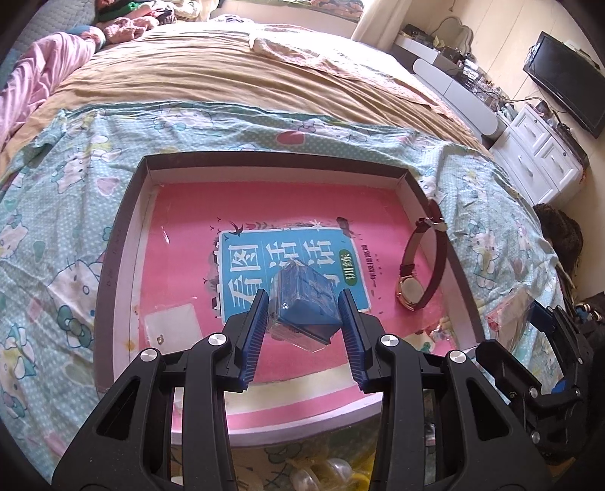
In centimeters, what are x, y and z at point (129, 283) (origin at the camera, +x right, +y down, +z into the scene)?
(-13.4, 3.3, 14.3)

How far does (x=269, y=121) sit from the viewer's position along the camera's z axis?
30.8 centimetres

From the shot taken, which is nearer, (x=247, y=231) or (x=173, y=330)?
(x=173, y=330)

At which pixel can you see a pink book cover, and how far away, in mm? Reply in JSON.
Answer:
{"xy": [272, 204], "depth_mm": 223}

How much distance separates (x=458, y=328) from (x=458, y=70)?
230.5 centimetres

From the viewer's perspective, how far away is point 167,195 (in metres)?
0.198

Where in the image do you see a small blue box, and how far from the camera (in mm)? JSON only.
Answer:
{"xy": [304, 306], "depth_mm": 99}

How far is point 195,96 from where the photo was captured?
0.315 m

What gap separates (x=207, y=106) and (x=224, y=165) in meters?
0.182

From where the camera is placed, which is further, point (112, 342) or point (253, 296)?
point (253, 296)

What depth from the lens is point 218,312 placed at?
0.510 feet

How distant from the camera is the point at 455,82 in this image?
1182 millimetres

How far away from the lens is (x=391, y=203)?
271 millimetres

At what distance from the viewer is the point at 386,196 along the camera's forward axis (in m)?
0.275

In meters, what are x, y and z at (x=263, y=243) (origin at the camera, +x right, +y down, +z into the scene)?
(-0.033, 0.002, 0.197)

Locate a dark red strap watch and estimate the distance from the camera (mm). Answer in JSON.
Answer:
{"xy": [420, 264], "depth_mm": 228}

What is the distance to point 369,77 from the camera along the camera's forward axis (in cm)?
58.2

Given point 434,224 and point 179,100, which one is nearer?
point 434,224

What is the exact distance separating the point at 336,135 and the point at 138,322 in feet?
1.089

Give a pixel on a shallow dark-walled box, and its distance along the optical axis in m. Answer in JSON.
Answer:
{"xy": [125, 212], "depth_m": 0.146}

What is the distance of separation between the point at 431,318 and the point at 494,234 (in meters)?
0.246
